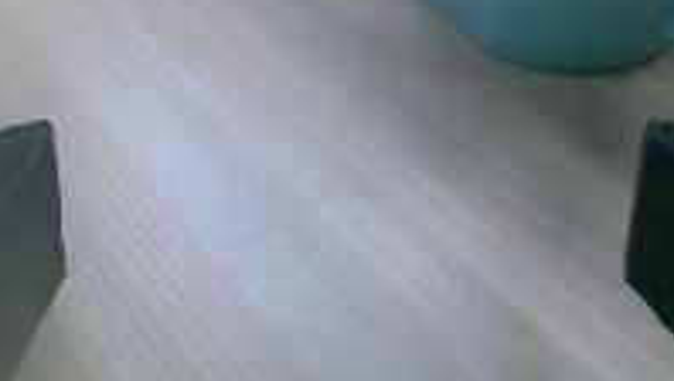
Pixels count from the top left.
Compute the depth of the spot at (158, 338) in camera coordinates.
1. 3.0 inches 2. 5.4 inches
2
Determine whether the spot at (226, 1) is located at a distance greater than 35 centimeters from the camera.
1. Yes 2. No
2
